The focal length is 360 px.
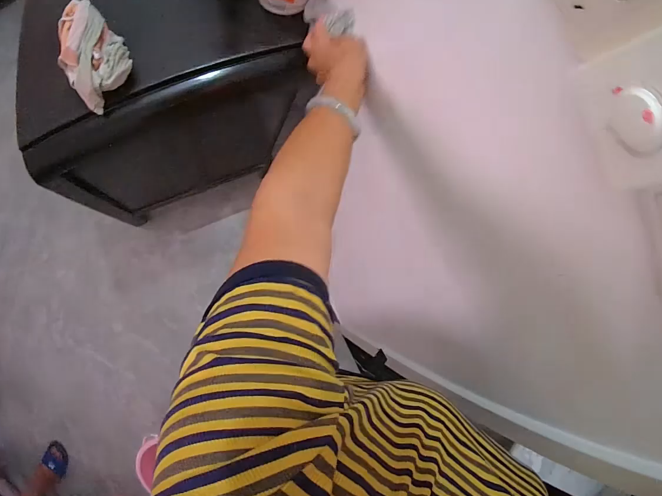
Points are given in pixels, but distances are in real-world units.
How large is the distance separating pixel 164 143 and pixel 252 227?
1.501 feet

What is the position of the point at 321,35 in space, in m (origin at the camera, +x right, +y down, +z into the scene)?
(-0.023, -0.279, 0.423)

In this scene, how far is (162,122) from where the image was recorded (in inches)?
22.29

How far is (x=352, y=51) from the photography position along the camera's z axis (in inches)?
16.09

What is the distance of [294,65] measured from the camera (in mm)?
529

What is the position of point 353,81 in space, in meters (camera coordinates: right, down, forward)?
(0.023, -0.207, 0.421)

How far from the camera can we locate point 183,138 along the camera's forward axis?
0.638 metres

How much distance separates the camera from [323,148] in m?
0.337

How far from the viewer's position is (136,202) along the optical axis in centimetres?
76.8

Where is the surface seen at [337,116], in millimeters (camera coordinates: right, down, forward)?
(4, -139, 371)

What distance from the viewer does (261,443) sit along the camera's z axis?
14.8cm

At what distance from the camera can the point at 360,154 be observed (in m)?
0.554

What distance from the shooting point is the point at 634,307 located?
0.203m
